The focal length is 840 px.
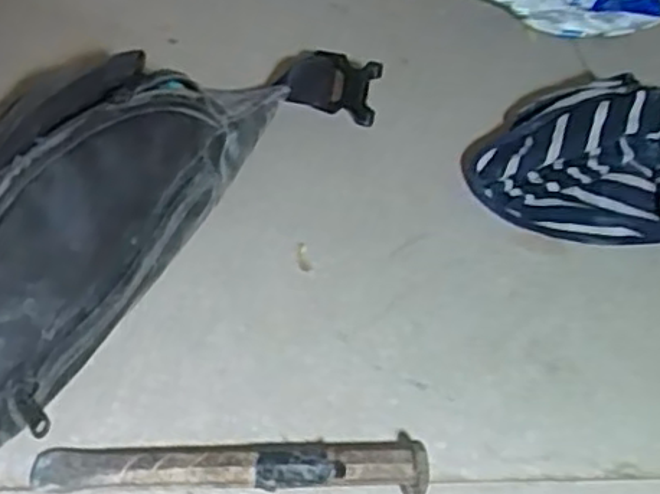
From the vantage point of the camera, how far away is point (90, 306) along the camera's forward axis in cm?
43.1

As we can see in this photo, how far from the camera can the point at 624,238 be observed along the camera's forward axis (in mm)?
567

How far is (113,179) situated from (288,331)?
13.2 centimetres

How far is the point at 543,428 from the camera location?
453 mm

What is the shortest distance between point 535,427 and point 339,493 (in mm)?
114

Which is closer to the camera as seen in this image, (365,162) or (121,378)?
(121,378)

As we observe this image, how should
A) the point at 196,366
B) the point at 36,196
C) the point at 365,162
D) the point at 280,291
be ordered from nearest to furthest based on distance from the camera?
the point at 36,196
the point at 196,366
the point at 280,291
the point at 365,162

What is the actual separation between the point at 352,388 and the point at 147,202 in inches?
5.95

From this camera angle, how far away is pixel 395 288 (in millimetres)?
520

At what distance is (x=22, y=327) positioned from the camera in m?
0.398

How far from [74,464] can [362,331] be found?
0.577ft

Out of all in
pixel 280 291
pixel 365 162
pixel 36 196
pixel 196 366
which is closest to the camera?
pixel 36 196

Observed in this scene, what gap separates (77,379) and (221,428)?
0.263 feet

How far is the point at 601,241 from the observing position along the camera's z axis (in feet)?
1.854

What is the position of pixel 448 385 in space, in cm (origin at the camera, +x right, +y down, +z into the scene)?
(6.5, 7.6, 46.5)

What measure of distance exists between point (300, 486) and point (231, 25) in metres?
0.484

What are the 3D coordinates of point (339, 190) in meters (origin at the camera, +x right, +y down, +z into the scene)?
(0.006, -0.039, 0.582)

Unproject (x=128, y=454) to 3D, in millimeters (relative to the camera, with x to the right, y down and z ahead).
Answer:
(-97, 100, 408)

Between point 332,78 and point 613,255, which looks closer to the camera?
point 613,255

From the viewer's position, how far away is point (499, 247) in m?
0.550

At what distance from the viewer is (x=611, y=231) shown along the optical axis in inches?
22.37

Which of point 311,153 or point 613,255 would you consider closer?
point 613,255

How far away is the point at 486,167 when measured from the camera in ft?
1.932
